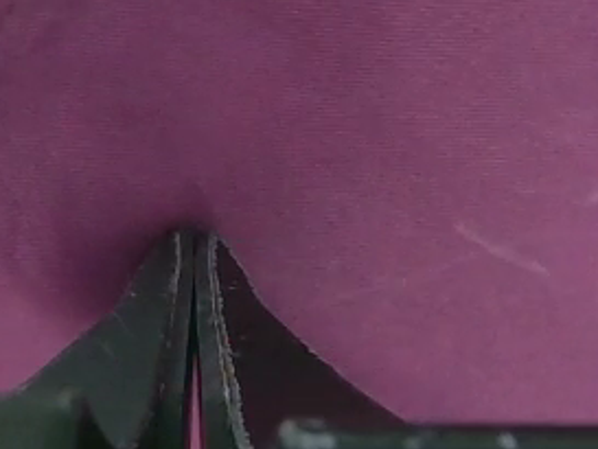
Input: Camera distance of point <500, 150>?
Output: 13.9 centimeters
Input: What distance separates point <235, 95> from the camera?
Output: 13.0 centimeters
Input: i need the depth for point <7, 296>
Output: 14.5 centimeters
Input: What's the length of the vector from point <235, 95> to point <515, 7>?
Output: 4.3 centimeters
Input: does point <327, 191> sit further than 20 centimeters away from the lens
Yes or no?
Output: no
